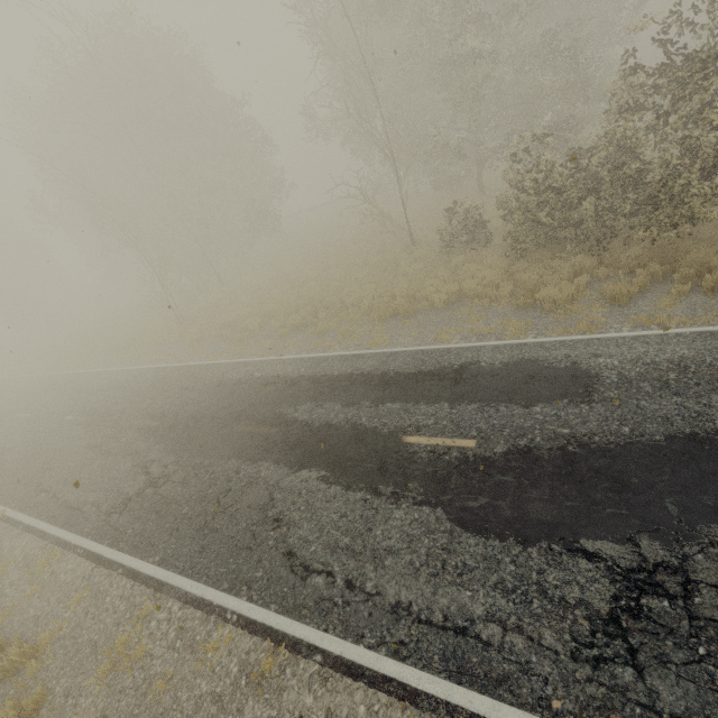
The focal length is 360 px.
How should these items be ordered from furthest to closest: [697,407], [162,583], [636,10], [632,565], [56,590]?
1. [636,10]
2. [56,590]
3. [162,583]
4. [697,407]
5. [632,565]

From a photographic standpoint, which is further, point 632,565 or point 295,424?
point 295,424

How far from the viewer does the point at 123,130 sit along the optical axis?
22688 millimetres

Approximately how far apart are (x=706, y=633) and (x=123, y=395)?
683 inches

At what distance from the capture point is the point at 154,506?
845 cm

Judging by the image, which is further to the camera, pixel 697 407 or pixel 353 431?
pixel 353 431

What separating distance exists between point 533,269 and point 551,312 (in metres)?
2.93

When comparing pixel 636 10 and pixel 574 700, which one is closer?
pixel 574 700

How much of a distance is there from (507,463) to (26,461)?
1589cm

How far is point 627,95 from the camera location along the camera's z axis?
923 cm

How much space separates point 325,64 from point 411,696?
1236 inches

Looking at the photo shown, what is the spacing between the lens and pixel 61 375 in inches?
824

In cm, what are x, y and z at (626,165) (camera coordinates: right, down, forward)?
(755, -546, 1012)

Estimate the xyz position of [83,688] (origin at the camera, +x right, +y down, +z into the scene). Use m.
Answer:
(-4.39, 5.25, 5.73)

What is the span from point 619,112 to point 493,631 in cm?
1302

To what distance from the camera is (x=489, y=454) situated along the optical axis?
6.46 m

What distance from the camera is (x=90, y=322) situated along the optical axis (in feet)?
106

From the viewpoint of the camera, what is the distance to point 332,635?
5016 mm

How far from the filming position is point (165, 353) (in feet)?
59.2

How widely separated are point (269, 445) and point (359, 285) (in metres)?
9.97

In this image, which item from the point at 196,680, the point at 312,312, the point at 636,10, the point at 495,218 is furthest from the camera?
the point at 636,10

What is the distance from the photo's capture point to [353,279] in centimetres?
1675

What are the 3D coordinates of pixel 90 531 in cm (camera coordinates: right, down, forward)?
(-641, 411, 856)
